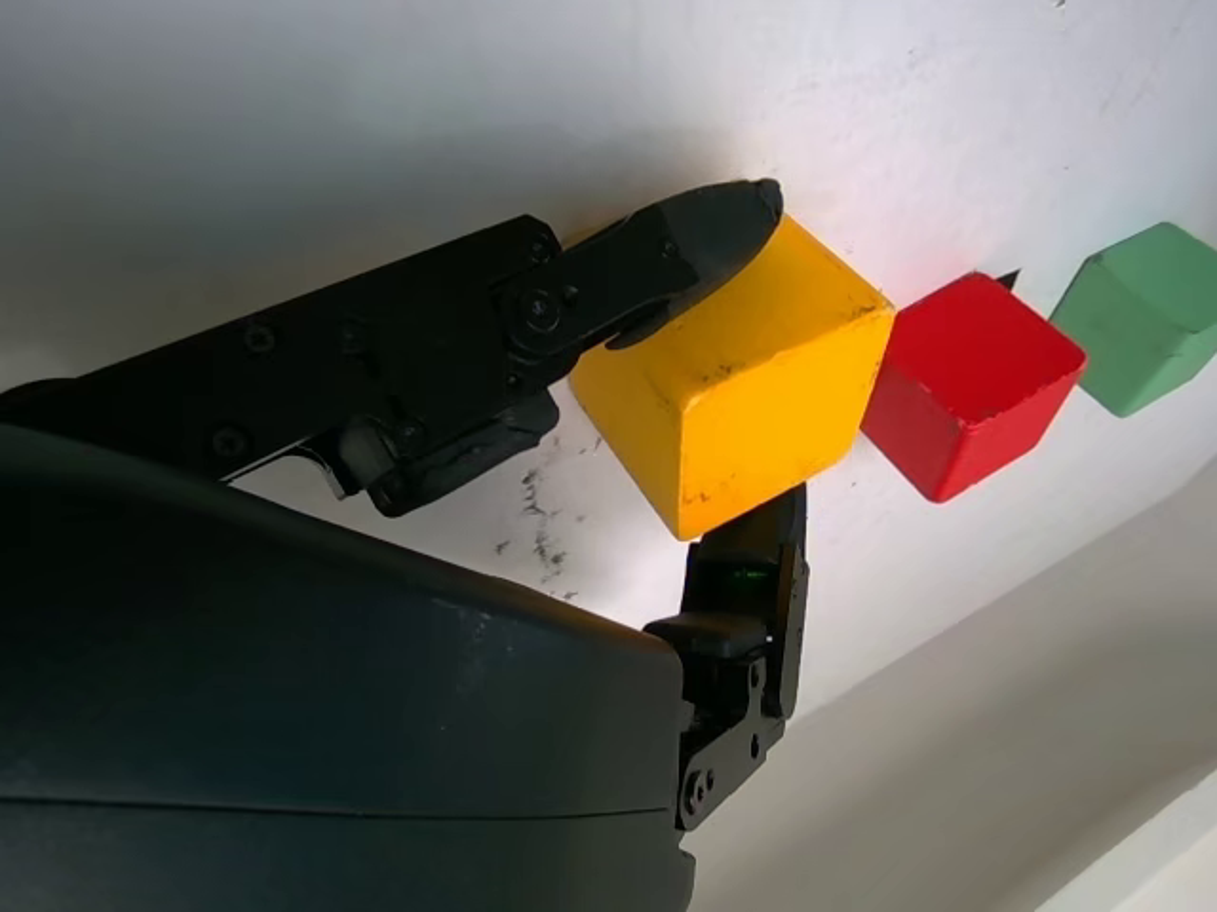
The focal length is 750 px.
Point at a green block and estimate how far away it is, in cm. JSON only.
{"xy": [1138, 304], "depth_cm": 26.7}
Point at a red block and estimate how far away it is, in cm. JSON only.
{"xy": [978, 375], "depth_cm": 21.5}
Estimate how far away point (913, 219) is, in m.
0.20
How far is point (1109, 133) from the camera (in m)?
0.22
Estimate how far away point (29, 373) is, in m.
0.12
